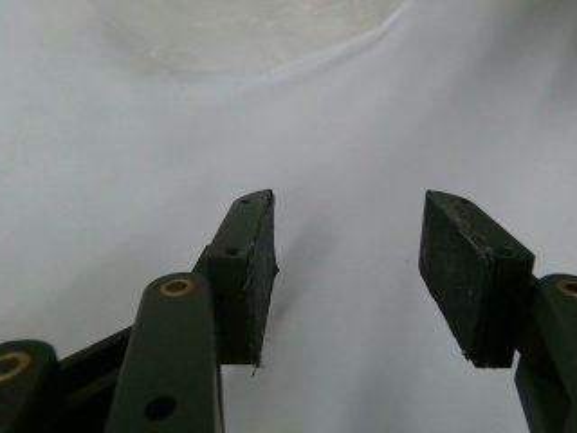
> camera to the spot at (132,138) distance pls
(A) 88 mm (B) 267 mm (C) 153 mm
C
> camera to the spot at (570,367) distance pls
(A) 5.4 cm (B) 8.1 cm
A
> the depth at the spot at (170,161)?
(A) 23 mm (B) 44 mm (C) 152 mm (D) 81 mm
C
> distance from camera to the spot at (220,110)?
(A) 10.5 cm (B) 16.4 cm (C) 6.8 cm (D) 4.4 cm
B
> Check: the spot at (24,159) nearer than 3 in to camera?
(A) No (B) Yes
A
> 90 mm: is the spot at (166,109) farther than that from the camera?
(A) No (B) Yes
B
